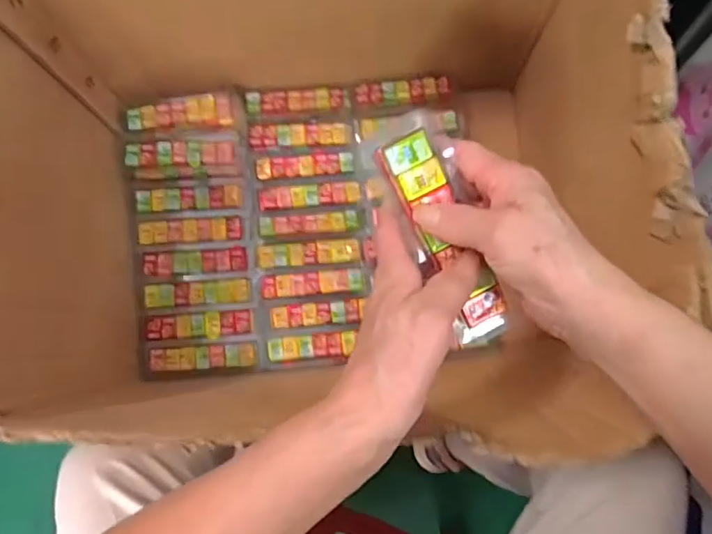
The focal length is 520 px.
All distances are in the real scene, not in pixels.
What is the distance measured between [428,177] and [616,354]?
136 millimetres

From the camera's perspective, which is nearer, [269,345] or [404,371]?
[404,371]

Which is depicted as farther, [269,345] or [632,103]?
[269,345]

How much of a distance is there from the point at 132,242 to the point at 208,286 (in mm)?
100

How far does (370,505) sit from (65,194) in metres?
0.65

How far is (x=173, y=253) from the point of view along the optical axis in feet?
2.04

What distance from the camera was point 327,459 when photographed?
0.809 ft

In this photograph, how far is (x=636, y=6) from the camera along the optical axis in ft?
1.29

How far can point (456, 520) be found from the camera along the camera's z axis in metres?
0.92

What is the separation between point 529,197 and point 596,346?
82 mm

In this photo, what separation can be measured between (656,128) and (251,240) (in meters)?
0.43

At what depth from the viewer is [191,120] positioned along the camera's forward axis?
610 millimetres

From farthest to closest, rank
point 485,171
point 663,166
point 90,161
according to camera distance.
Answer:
point 90,161
point 663,166
point 485,171

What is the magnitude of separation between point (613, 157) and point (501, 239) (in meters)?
0.25

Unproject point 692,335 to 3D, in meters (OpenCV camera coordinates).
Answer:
(0.162, 0.033, 0.251)

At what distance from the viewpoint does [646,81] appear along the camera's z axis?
1.279 ft

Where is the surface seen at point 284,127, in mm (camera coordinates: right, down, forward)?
(-89, -175, 654)

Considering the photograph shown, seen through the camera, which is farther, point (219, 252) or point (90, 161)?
point (219, 252)

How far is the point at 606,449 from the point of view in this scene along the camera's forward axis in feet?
1.08

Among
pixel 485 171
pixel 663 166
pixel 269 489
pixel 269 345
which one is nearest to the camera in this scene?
pixel 269 489

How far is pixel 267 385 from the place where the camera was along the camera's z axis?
0.43 m

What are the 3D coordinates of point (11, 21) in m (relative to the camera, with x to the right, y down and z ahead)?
(-0.266, -0.190, 0.404)

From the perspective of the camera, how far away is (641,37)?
388 mm
